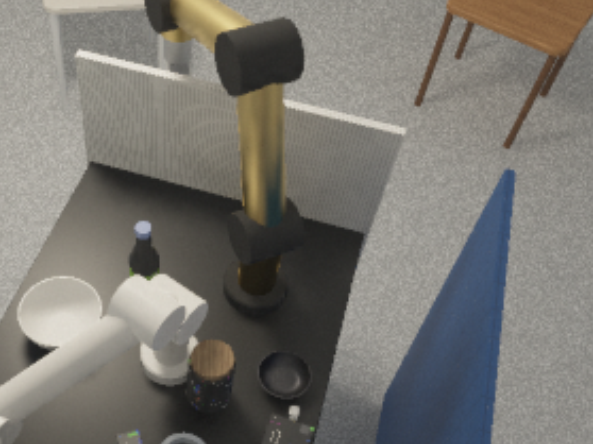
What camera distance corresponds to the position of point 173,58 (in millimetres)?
1581

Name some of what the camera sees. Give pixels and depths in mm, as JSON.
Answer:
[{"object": "bowl", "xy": [283, 374], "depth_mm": 1473}, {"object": "jar", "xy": [211, 374], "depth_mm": 1294}]

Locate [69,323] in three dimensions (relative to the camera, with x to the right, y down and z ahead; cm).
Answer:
(-46.0, 20.6, 147.0)

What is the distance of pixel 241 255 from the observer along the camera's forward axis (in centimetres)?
144.1

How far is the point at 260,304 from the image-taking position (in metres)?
1.534

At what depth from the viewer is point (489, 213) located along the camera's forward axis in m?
1.555

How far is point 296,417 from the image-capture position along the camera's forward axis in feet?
4.641

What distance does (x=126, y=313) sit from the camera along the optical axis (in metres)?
1.193

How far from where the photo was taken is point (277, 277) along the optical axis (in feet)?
5.203

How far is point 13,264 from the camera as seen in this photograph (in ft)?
7.756
